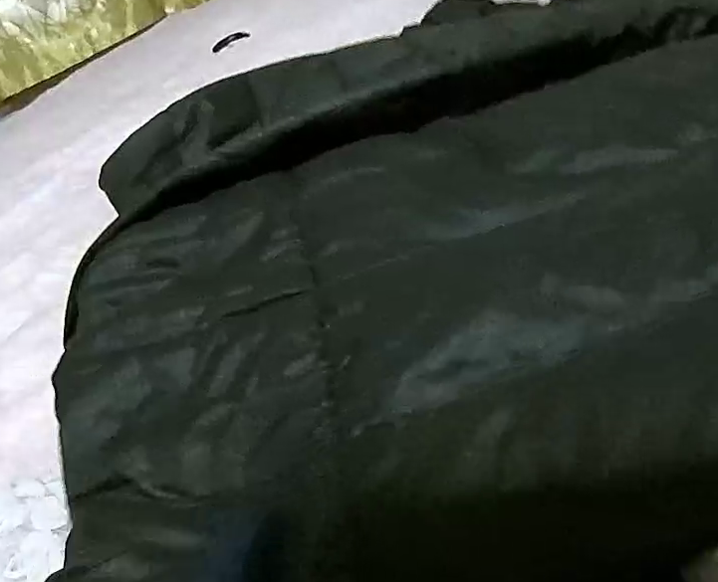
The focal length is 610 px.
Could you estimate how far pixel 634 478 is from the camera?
9.7cm

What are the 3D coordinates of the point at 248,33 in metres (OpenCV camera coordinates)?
(-0.146, -0.333, 0.731)

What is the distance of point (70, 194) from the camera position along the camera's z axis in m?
0.447

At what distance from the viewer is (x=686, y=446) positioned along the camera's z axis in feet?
0.319

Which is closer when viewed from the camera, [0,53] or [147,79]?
[147,79]

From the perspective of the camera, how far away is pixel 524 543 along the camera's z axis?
97 mm

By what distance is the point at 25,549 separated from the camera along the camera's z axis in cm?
16.6

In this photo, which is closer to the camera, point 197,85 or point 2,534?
point 2,534

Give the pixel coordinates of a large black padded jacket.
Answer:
(566, 296)

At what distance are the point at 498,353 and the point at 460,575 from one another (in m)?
0.049

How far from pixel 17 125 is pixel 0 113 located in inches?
15.05

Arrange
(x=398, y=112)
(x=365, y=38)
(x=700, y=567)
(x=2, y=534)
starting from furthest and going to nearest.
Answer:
1. (x=365, y=38)
2. (x=398, y=112)
3. (x=2, y=534)
4. (x=700, y=567)

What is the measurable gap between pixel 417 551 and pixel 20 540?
14.8 cm

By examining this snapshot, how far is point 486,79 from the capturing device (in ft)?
0.736

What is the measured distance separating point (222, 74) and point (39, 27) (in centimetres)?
78.3

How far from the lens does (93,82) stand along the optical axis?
0.899 m

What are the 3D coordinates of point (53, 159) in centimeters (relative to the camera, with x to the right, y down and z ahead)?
(-32.0, -14.2, 57.4)

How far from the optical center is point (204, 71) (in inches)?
24.72
